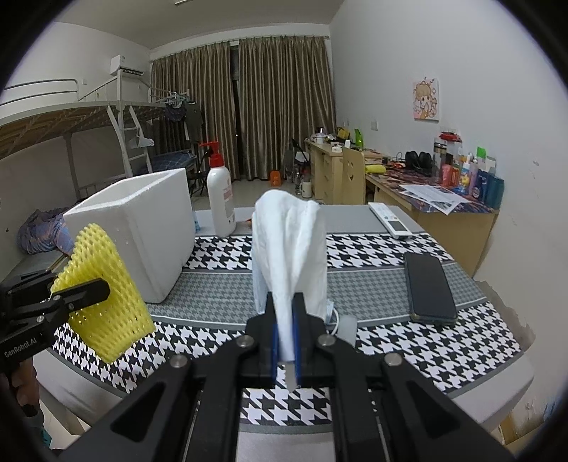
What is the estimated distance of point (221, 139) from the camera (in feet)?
11.33

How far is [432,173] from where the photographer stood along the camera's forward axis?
935 mm

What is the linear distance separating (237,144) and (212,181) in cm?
375.7

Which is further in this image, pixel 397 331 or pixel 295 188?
pixel 295 188

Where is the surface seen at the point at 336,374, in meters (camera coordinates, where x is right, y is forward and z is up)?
(0.018, 0.062, -0.044)

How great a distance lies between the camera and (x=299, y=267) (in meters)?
0.12

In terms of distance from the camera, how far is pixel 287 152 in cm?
332.2

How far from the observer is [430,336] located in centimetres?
21.5

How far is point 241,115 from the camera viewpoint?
3279mm

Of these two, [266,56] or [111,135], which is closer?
[111,135]

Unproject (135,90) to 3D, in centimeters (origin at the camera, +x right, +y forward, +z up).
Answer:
(-260.3, 242.8, 265.7)

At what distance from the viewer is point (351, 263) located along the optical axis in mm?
362

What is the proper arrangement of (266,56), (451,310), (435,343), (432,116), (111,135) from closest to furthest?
(435,343), (451,310), (432,116), (111,135), (266,56)

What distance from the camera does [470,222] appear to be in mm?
659

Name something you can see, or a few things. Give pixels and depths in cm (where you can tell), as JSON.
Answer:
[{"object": "white remote", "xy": [390, 220], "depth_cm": 46.4}, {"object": "houndstooth tablecloth", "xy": [408, 351]}, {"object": "black phone", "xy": [430, 288], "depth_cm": 27.2}, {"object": "white pump bottle", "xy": [220, 198], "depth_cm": 41.4}, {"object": "wooden desk", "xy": [458, 234], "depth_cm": 68.3}, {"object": "white tissue", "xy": [289, 245], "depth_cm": 12.7}]

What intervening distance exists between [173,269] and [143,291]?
0.07 meters

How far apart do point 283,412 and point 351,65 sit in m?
3.33

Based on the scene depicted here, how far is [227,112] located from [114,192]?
368.5 centimetres
